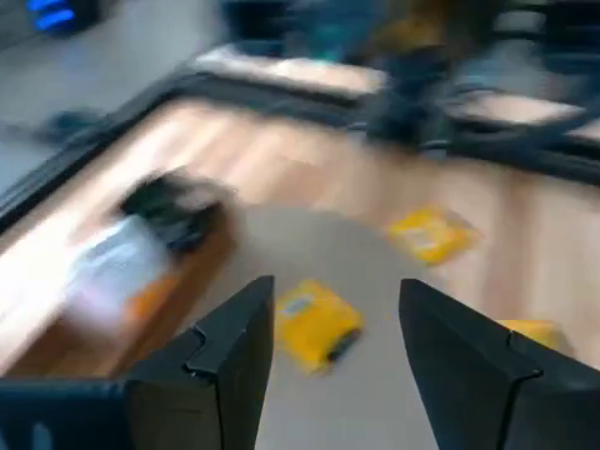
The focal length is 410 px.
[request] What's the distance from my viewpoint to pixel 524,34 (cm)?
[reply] About 18.5 cm.
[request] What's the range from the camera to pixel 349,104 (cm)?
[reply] About 63.0 cm.
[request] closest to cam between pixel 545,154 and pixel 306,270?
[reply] Pixel 306,270.
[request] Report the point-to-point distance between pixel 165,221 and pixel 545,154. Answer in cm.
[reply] About 47.3 cm.
